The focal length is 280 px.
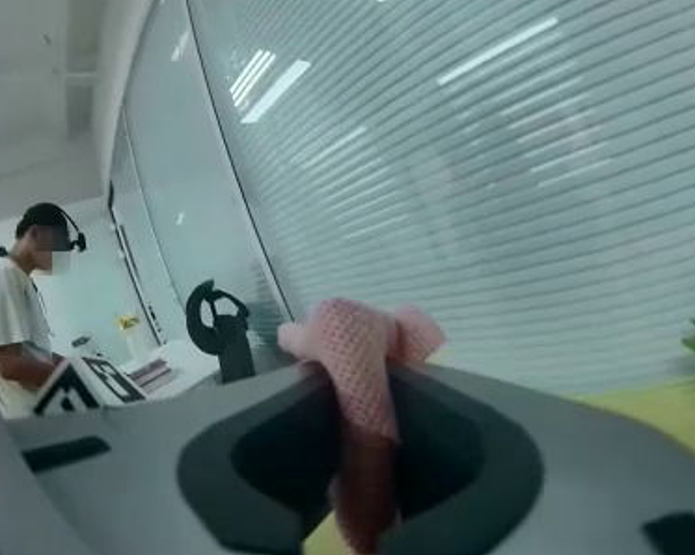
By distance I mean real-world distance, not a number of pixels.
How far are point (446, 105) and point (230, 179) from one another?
597 mm

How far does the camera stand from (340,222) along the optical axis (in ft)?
1.76

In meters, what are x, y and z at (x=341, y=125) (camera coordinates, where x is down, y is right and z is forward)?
(-0.265, -0.013, 0.445)

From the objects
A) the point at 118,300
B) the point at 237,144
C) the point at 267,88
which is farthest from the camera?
the point at 118,300

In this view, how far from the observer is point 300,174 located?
0.55 m

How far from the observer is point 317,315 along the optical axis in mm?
105

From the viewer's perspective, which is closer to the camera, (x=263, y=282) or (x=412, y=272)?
(x=412, y=272)

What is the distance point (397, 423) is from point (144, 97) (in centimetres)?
153.3

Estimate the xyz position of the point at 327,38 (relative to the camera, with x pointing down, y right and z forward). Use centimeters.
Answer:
(-41.9, -4.4, 38.6)

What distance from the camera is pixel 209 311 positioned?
816mm

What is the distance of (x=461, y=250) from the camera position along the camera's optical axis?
16.16 inches

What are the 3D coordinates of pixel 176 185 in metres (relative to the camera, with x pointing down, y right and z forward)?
(-0.330, -0.666, 0.956)

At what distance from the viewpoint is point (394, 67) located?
347 millimetres

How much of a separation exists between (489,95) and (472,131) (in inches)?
2.10

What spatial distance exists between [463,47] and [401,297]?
42.1 cm

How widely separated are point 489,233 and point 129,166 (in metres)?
1.88

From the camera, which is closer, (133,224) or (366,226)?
(366,226)

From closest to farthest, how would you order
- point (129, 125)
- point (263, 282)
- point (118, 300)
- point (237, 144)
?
point (237, 144) < point (263, 282) < point (129, 125) < point (118, 300)

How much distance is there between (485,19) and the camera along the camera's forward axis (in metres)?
0.24

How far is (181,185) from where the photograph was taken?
0.93 metres

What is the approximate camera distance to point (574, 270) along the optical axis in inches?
12.53

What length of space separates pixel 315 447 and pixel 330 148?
489 mm

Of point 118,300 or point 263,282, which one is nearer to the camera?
point 263,282
